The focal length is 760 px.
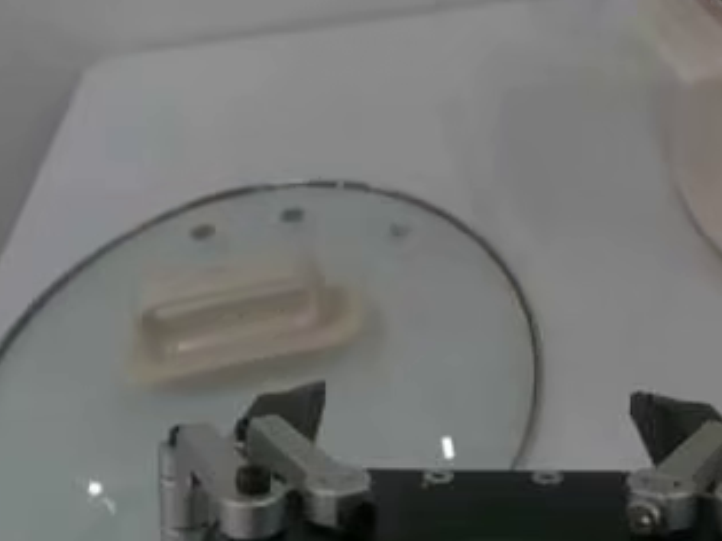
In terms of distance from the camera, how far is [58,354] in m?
0.402

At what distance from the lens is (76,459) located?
35.4 cm

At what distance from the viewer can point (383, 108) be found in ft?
1.770

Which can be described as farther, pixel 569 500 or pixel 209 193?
pixel 209 193

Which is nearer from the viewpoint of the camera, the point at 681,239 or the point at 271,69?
the point at 681,239

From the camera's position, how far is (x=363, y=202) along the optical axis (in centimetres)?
45.5

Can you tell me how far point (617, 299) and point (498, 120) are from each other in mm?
179

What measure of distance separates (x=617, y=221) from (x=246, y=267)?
0.215 m

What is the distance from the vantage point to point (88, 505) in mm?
337

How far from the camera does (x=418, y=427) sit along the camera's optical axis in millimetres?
341

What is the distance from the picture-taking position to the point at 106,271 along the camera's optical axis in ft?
1.455

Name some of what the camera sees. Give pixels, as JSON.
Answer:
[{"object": "glass lid", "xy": [67, 393]}]

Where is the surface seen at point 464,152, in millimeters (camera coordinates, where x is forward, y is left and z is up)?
(493, -69, 78)

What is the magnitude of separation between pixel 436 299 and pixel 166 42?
0.379 metres

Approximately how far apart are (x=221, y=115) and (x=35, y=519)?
31.3 centimetres

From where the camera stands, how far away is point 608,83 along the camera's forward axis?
53.2 centimetres

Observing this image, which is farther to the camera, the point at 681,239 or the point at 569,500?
the point at 681,239

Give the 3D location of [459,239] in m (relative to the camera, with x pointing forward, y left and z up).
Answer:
(0.422, -0.056, 0.018)
